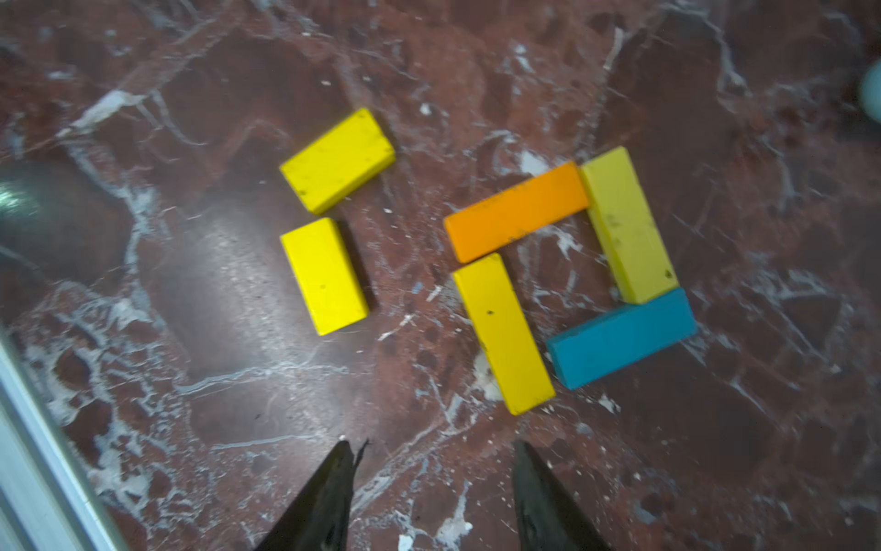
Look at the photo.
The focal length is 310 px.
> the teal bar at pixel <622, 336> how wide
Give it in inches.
1.3 in.
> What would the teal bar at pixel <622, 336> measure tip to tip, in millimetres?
94 mm.
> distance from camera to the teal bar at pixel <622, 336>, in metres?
0.195 m.
